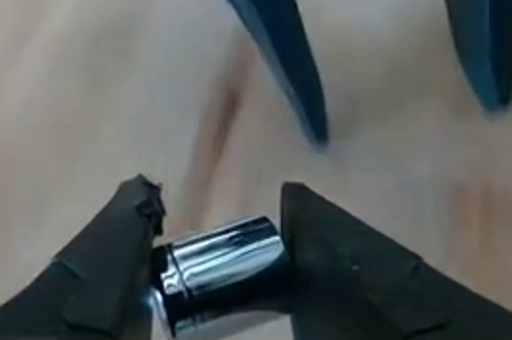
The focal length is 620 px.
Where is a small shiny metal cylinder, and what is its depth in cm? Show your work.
Location: (220, 272)
Edges: (204, 233), (237, 331)
Apparent span = √((237 − 204)² + (331 − 233)²) = 103 px
Physical span ≈ 1.5 cm
Distance from the camera = focal length × physical span ÷ apparent span = 620 × 1.5 ÷ 103 = 9.0 cm
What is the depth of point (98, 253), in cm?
7.7
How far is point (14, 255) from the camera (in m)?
0.176
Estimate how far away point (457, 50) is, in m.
0.183
